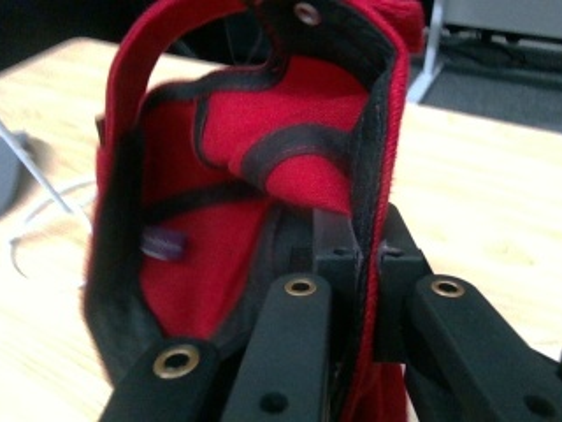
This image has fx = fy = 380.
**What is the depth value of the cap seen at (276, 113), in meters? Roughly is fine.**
0.16 m

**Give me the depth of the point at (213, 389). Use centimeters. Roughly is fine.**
6 cm

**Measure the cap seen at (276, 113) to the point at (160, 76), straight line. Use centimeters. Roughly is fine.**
45 cm

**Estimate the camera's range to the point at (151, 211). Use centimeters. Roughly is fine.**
18 cm

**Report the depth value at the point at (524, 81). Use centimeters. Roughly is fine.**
155 cm

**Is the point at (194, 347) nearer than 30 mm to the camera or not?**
no

